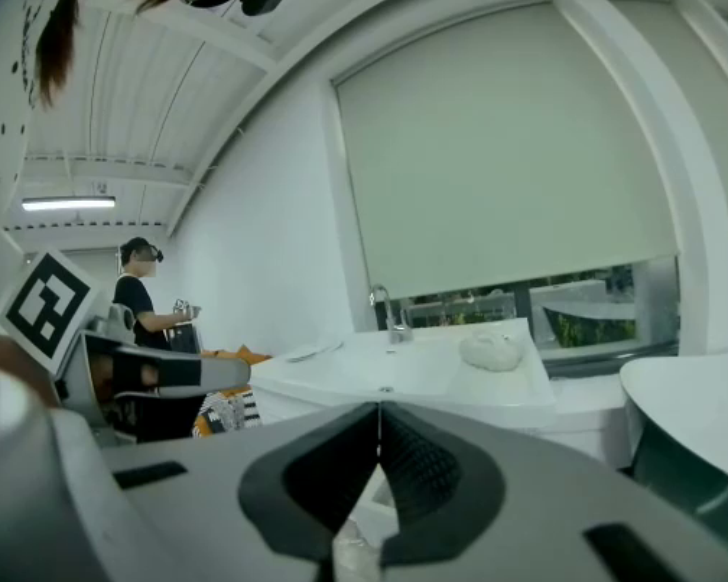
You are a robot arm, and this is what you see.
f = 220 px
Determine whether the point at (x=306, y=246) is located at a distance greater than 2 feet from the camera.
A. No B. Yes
B
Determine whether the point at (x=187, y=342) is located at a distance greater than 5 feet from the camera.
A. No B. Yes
B
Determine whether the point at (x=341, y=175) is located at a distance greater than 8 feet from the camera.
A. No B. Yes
A
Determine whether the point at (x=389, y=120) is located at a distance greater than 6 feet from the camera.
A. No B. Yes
A
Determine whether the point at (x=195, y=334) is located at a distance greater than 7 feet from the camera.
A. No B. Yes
B
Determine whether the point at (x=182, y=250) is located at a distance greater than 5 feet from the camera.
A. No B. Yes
B
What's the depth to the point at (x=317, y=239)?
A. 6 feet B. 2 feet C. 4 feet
C
